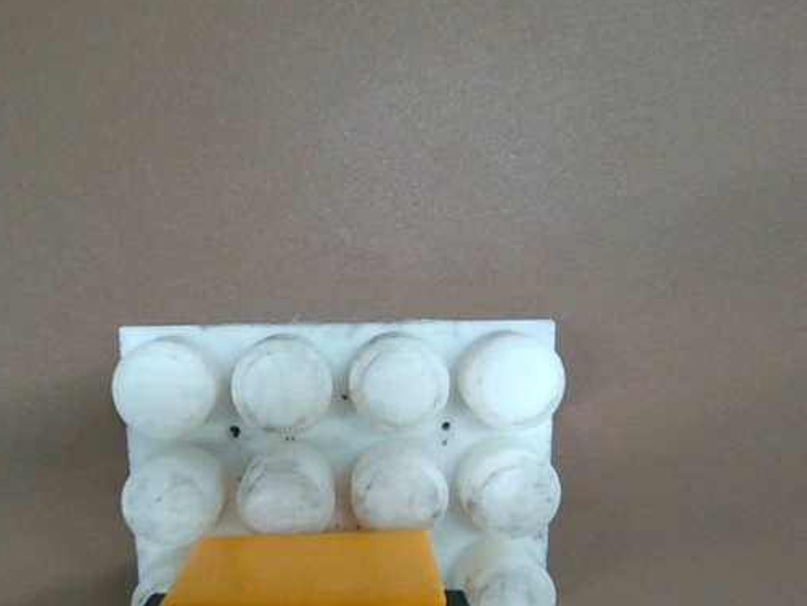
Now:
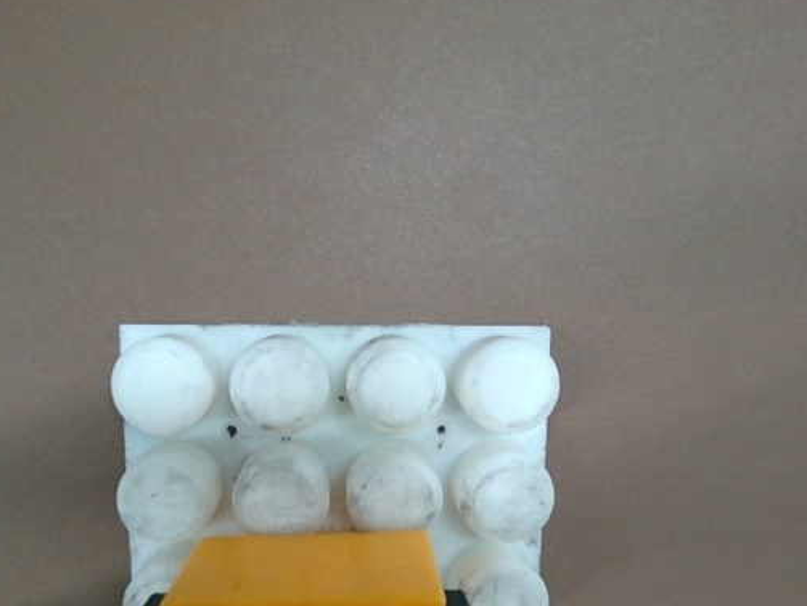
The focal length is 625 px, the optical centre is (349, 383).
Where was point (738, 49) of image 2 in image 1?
[734, 22]
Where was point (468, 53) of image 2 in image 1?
[454, 19]
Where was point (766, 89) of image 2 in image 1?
[760, 65]
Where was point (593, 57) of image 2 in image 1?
[584, 26]
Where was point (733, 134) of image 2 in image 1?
[725, 112]
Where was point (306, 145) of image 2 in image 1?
[284, 110]
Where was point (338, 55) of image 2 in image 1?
[319, 17]
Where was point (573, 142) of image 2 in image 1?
[559, 115]
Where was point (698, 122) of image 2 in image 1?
[689, 99]
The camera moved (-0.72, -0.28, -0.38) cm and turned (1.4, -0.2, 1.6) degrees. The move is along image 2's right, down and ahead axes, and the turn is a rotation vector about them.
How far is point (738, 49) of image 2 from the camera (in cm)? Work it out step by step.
Same point in image 1: (734, 22)
Lens distortion: small
With the camera's turn undone = (734, 22) rotated by (-1.4, 0.2, -1.6) degrees = (722, 31)
Shift in y = 31 − 49 = -18 px
Pixels from centre = 31 − 383 = -352 px
Depth = (focal length × move down − pixels from centre × move ahead) ÷ shift = (625 × (-0.28) − (-352) × (-0.38)) ÷ (-18) = (-175 − 133.76) ÷ (-18) = -308.76 ÷ (-18) = 17.2 cm
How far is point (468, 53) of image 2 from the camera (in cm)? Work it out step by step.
Same point in image 1: (454, 19)
Lens distortion: small
With the camera's turn undone = (454, 19) rotated by (-1.4, 0.2, -1.6) degrees = (445, 36)
Shift in x = 445 − 468 = -23 px
Pixels from centre = 445 − 349 = 96 px
Depth = (focal length × move right − pixels from centre × move ahead) ÷ shift = (625 × (-0.72) − 96 × (-0.38)) ÷ (-23) = (-450 − (-36.48)) ÷ (-23) = -413.52 ÷ (-23) = 18.0 cm
